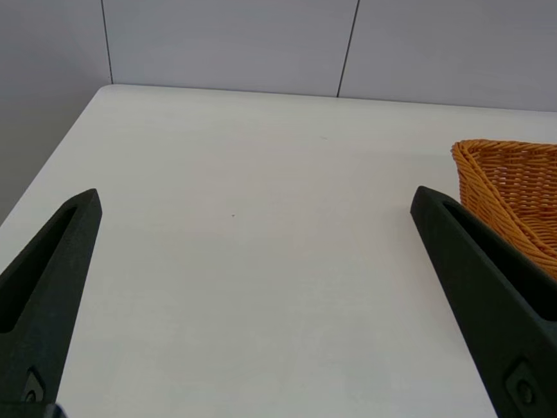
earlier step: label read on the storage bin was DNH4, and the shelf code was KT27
Give me the depth of the spot at (449, 101). No need to be exact. Reply in plain English. Answer: Its depth is about 770 mm.
Depth reading at the basket @ (534, 175)? No need to be exact. Reply in plain English. Answer: Maybe 478 mm.
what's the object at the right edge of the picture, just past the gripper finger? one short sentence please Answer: it's a brown woven basket.
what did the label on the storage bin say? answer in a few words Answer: it said DNH4
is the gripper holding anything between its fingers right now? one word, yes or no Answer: no
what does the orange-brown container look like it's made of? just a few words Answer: woven wicker or rattan
what is distance of the spot at (421, 263) to the camera
No need to be exact. Reply in plain English. Answer: 440 mm or so.
Need depth of the spot at (351, 102) from the camera. No need to be exact. Reply in plain English. Answer: Looks like 734 mm.
